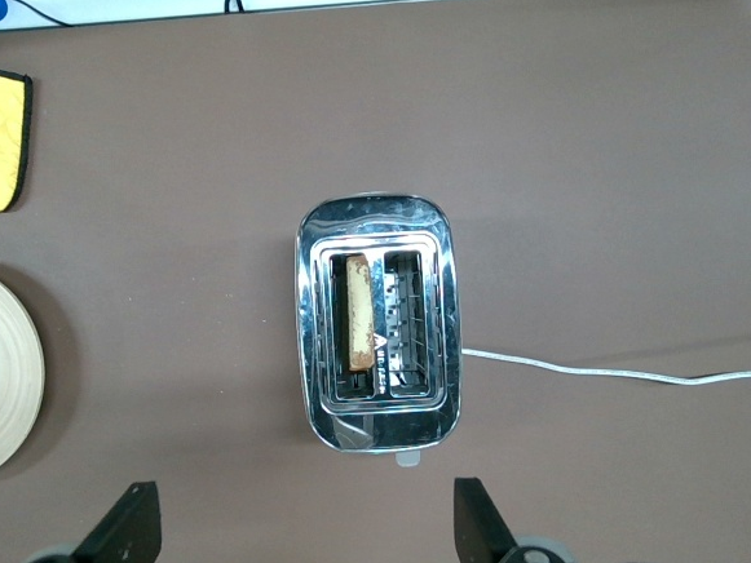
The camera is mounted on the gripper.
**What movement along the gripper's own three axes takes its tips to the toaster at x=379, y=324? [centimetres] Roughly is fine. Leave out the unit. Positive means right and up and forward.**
(5, 1, 32)

